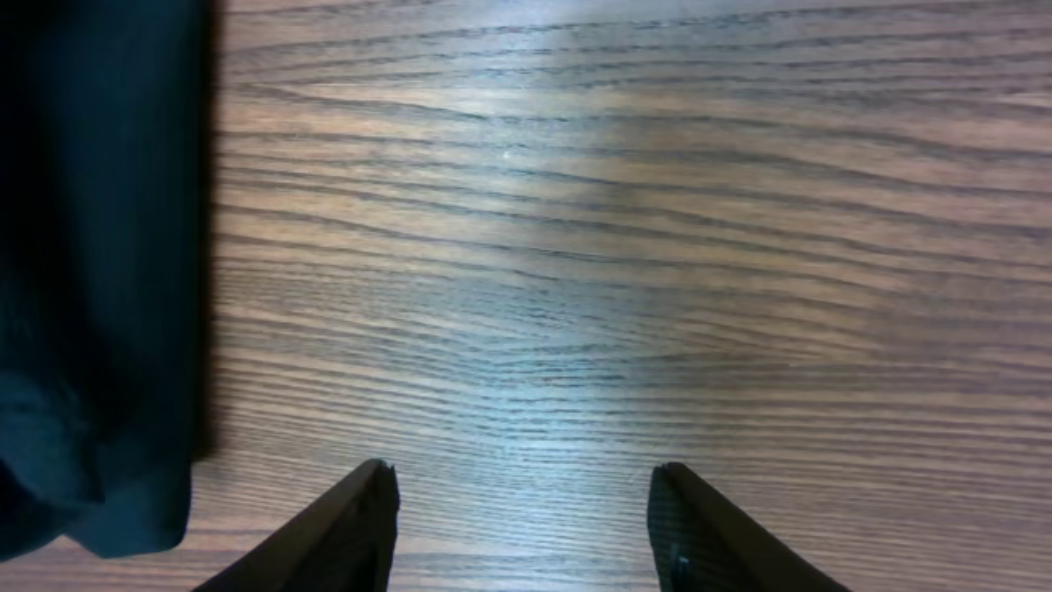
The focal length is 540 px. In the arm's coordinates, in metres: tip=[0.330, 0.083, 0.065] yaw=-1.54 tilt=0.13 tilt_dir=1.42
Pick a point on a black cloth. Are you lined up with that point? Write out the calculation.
Black cloth: pixel (101, 56)
Spot straight below the gripper: (552, 315)
Error right in the image ≈ -0.117 m
Error up in the image ≈ 0.072 m
Image right, in the arm's axes = (cos(yaw), sin(yaw)) = (cos(-1.54), sin(-1.54)) = (0.031, -1.000)
Image up, in the arm's axes = (-sin(yaw), cos(yaw)) = (1.000, 0.031)
Move = error right × image right + error up × image up = -0.117 × (0.031, -1.000) + 0.072 × (1.000, 0.031) = (0.068, 0.119) m
New position = tip + move = (0.330, 0.083) + (0.068, 0.119) = (0.398, 0.202) m
Distance to move = √(0.068² + 0.119²) = 0.137 m
Lined up (within 0.02 m)? 0.137 ≥ 0.02, so no
